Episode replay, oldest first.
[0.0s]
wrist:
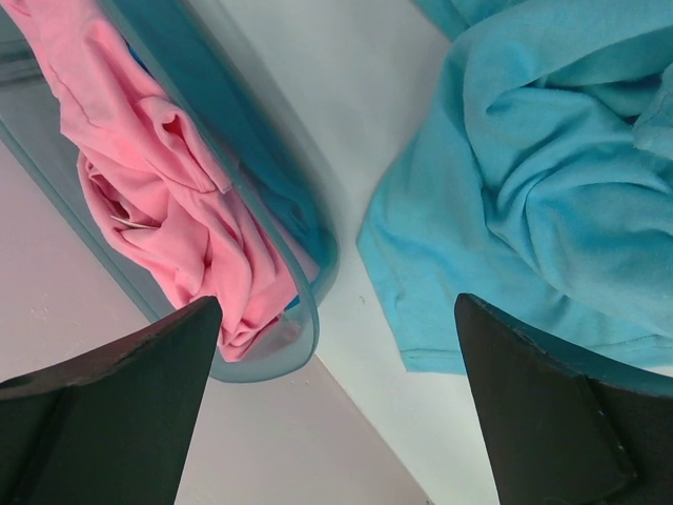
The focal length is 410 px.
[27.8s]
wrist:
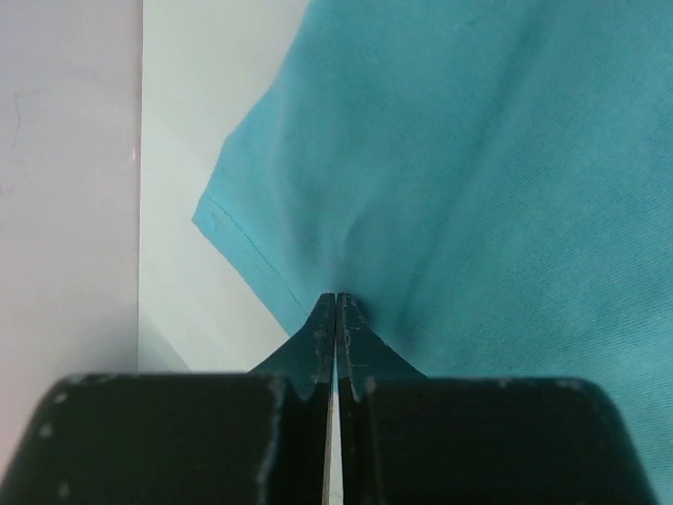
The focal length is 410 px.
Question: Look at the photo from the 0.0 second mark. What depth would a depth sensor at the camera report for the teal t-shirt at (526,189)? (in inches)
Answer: ~7.4 in.

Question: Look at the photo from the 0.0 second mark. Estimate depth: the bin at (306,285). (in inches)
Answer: ~8.9 in.

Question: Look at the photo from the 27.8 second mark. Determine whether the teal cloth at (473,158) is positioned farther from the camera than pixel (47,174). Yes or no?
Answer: No.

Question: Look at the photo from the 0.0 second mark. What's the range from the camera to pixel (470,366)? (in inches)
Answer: ~5.3 in.

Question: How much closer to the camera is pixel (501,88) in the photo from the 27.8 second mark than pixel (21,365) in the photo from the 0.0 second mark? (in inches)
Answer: 9.5 in.

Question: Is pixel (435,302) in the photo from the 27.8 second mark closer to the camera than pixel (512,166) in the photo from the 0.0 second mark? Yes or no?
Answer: Yes.

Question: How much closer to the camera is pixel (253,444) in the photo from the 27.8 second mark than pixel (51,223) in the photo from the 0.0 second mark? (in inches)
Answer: 14.0 in.

